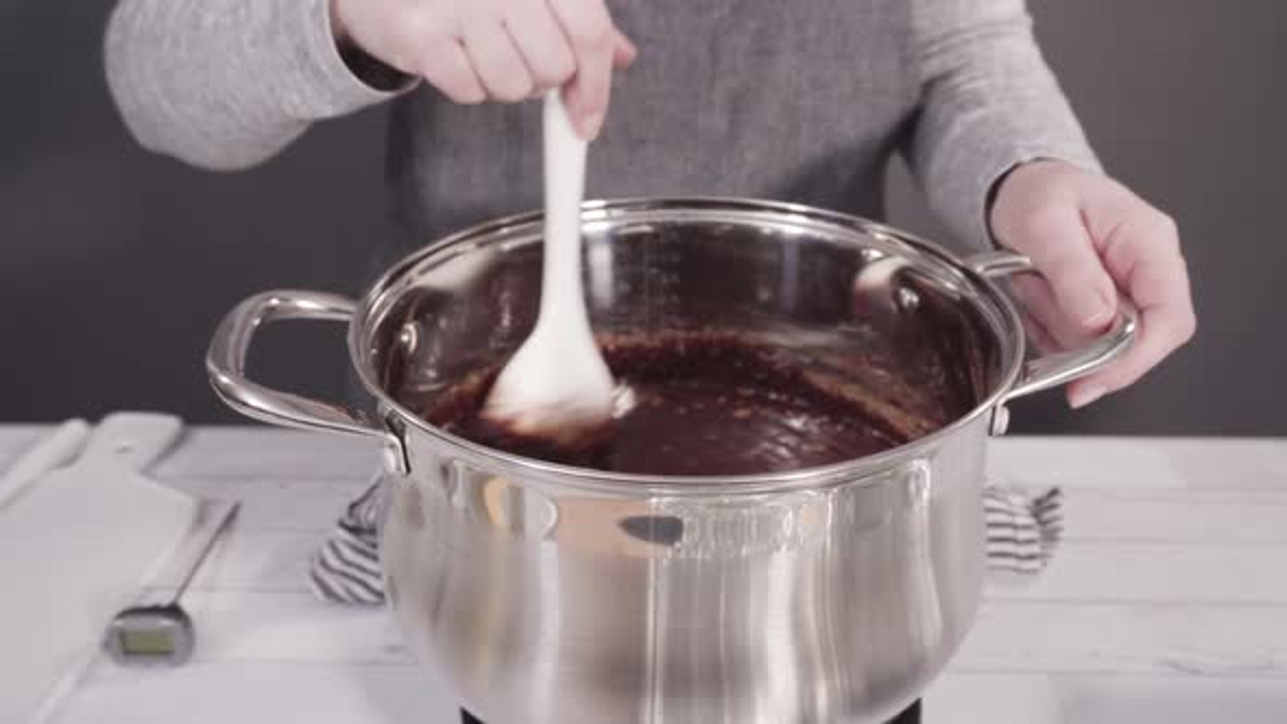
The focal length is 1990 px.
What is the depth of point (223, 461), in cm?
113.8
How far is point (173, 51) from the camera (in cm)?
103.9
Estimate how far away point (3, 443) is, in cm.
115.8
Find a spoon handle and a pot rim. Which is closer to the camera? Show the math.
Spoon handle: pixel (561, 214), depth ≈ 91.4 cm
Pot rim: pixel (688, 485), depth ≈ 71.8 cm
Compare the depths: 71.8 < 91.4
Answer: pot rim
